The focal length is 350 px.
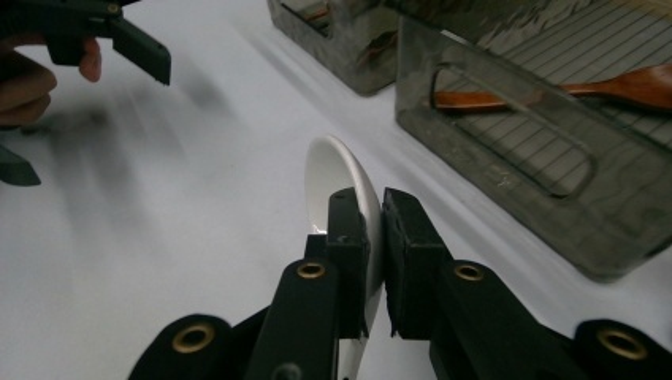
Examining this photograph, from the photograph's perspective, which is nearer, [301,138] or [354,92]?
[301,138]

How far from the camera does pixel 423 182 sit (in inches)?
7.88

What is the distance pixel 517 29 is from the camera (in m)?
0.257

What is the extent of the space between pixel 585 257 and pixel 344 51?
0.603 feet

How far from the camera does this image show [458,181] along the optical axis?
7.79 inches

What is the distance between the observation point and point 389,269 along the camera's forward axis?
8.7 centimetres

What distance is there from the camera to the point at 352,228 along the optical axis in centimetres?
8.0

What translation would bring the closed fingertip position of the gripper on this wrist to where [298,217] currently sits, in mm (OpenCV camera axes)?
(-30, 7, 83)

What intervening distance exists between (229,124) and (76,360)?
16.2cm

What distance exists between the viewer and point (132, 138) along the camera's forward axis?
251 mm

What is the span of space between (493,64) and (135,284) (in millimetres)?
203

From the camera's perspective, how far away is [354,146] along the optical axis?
224mm

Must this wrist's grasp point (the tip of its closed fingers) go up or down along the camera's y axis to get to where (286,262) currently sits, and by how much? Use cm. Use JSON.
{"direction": "down", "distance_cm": 2.9}

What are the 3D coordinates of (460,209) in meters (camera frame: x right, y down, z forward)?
(0.068, 0.010, 0.187)

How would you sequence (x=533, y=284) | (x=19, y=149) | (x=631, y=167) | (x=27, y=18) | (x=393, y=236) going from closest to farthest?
1. (x=393, y=236)
2. (x=631, y=167)
3. (x=533, y=284)
4. (x=27, y=18)
5. (x=19, y=149)

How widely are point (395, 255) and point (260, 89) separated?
0.730 feet

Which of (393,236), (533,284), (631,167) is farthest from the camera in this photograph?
(533,284)

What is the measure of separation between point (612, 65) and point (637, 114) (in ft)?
0.175

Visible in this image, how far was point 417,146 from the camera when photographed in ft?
0.713

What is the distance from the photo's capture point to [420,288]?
75 millimetres

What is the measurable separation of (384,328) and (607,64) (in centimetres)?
25.0

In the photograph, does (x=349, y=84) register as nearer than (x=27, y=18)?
No

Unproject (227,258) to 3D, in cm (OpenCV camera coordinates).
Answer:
(-5.8, 3.6, 18.4)

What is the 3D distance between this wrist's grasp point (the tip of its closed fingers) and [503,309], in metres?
0.058

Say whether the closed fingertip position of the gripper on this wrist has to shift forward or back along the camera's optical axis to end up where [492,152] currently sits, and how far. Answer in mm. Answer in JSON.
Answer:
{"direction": "forward", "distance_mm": 56}

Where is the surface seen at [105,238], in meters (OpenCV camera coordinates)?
(-0.134, 0.027, 0.200)

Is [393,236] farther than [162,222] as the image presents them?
No
